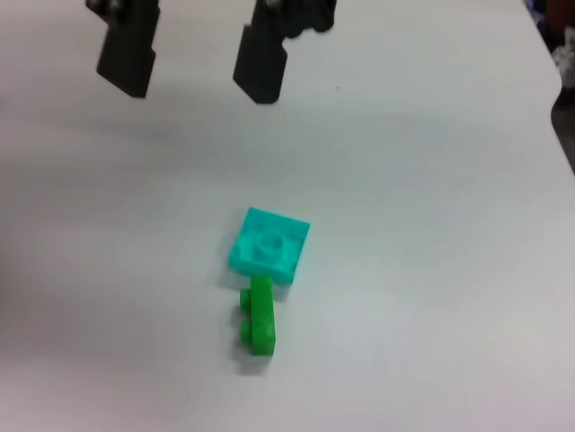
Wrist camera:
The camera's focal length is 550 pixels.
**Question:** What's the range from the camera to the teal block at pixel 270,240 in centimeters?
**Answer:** 26.0

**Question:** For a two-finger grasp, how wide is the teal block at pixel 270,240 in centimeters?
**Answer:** 3.0

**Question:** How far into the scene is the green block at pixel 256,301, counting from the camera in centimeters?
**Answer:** 23.0

